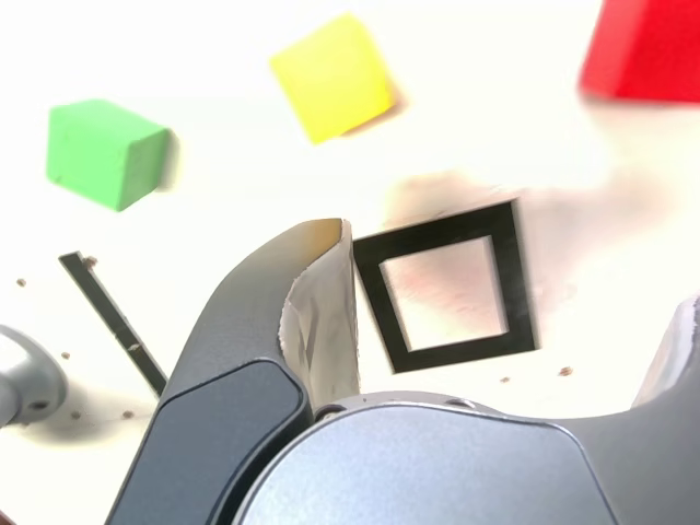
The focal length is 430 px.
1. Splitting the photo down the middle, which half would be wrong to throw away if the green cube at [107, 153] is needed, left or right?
left
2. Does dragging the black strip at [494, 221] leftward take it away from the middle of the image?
no
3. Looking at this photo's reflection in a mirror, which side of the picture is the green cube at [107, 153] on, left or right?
right
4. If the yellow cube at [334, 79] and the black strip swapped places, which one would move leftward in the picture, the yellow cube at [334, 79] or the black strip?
the black strip
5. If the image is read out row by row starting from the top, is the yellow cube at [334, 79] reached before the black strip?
yes
